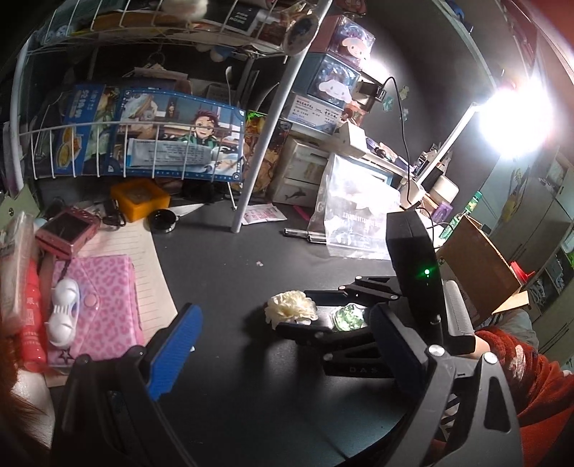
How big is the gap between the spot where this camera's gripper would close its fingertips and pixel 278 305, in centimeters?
9.4

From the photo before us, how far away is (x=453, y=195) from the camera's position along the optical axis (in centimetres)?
59.2

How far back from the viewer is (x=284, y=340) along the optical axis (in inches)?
8.57

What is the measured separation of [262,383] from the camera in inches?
6.86

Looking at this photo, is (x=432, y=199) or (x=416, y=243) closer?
(x=416, y=243)

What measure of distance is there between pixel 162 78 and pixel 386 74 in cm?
54.4

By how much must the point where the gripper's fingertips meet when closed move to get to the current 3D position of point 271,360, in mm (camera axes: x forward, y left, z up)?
(65, 15, -82)

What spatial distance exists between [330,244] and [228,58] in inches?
16.27

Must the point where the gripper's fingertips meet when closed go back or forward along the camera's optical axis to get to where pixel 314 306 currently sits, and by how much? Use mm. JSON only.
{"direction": "forward", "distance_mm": 98}

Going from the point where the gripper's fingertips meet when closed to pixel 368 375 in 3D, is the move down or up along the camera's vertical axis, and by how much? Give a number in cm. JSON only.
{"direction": "down", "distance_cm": 6.4}

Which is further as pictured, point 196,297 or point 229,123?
point 229,123

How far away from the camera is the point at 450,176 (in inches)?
25.12

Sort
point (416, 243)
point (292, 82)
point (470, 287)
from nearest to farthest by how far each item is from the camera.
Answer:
point (416, 243) → point (292, 82) → point (470, 287)

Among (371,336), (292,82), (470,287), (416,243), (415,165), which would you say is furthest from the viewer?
(415,165)

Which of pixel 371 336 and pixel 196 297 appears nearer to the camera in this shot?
pixel 371 336

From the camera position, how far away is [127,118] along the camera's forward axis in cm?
17.6

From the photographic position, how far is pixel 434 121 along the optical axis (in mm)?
546

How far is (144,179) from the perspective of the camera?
280mm

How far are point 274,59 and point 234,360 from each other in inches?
20.60

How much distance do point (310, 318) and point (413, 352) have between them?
0.508 feet

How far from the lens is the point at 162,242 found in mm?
249

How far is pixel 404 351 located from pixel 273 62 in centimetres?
51.3

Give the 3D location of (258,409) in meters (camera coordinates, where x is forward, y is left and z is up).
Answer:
(0.153, 0.025, -0.148)

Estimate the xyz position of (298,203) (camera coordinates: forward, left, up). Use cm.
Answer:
(43.5, -2.4, 7.9)

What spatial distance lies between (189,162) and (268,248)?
0.531 ft

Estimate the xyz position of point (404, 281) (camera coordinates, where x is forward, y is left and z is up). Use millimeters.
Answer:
(125, -76, -25)

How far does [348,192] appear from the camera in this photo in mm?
371
